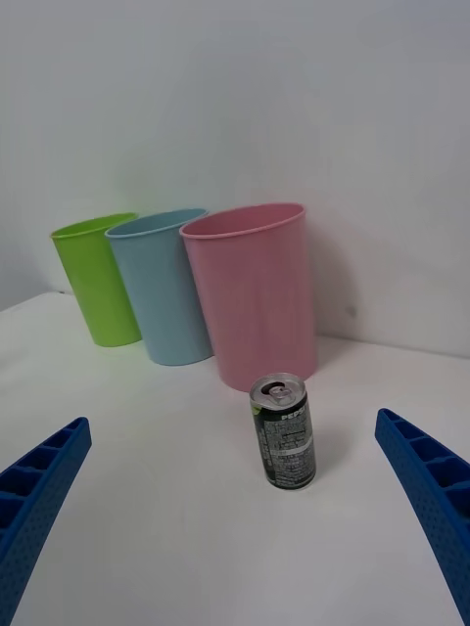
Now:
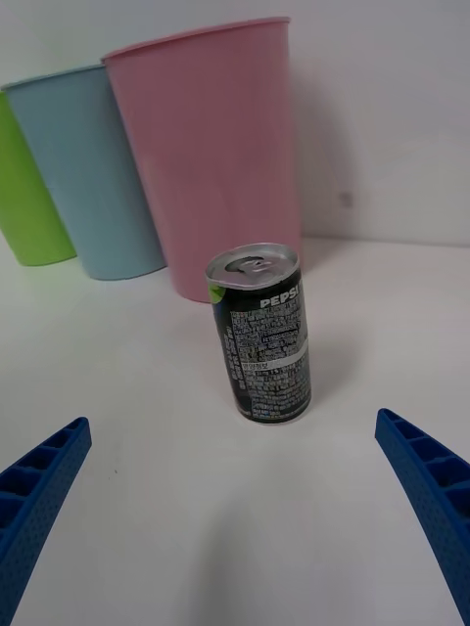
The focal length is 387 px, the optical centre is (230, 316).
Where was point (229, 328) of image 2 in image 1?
[263, 429]
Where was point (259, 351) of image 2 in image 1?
[281, 444]
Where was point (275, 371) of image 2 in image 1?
[291, 456]
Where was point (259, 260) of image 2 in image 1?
[282, 387]
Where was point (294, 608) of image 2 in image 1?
[297, 603]
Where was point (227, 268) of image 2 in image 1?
[262, 390]
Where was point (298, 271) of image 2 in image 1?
[304, 397]
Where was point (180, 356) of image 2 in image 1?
[226, 435]
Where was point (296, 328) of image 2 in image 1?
[303, 430]
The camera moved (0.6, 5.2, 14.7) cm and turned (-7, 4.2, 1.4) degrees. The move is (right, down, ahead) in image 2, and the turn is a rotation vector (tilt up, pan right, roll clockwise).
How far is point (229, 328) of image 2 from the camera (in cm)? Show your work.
In image 1: (263, 429)
Lens distortion: small
Corrected for the turn = (263, 429) rotated by (7, -4.2, -1.4) degrees = (236, 378)
Shift in y = 378 - 328 = 50 px
Pixels from centre = 378 - 316 = 62 px
Depth = (focal length × move down - pixels from centre × move ahead) / shift = (387 × 5.2 - 62 × 14.7) / 50 = (2012.4 - 911.4) / 50 = 1101 / 50 = 22.0 cm
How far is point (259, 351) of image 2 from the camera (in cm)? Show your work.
In image 1: (281, 444)
Lens distortion: small
Corrected for the turn = (281, 444) rotated by (7, -4.2, -1.4) degrees = (254, 392)
Shift in y = 392 - 351 = 41 px
Pixels from centre = 392 - 316 = 76 px
Depth = (focal length × move down - pixels from centre × move ahead) / shift = (387 × 5.2 - 76 × 14.7) / 41 = (2012.4 - 1117.2) / 41 = 895.2 / 41 = 21.8 cm
